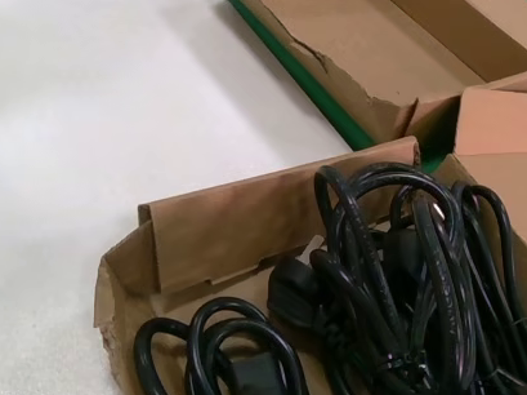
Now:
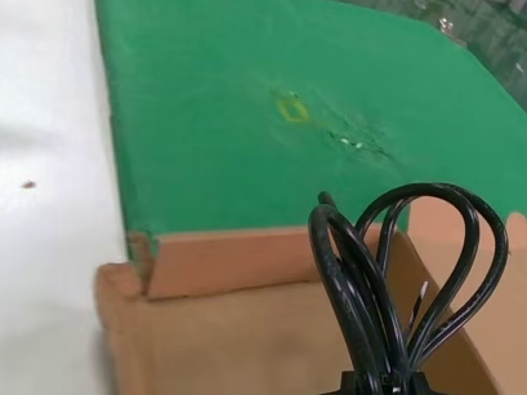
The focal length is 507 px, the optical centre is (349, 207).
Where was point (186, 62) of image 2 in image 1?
out of view
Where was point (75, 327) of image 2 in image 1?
[197, 5]
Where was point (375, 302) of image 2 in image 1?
on the gripper
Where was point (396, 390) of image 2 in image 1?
on the gripper
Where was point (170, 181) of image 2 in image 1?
out of view
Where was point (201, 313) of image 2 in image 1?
out of view
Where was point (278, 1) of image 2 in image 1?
out of view
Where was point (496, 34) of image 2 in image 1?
out of view
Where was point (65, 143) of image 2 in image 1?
out of view
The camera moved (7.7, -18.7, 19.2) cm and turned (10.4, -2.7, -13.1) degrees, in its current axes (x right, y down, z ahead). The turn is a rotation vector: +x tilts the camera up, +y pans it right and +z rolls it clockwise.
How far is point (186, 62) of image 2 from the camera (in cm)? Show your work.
Match in image 1: out of view, so can't triangulate
Depth ≈ 50.5 cm
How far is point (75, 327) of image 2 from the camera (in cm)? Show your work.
Match in image 1: (197, 5)
Lens distortion: small
Without the rotation = (197, 5) rotated by (-10.4, 2.7, 13.1) degrees = (267, 82)
Parallax in y = 82 − 327 = -245 px
Pixels from centre = 82 − 207 = -125 px
Depth = (focal length × move down − pixels from centre × move ahead) / parallax = (507 × (-18.7) − (-125) × 19.2) / (-245) = (-9480.9 − (-2400)) / (-245) = -7080.9 / (-245) = 28.9 cm
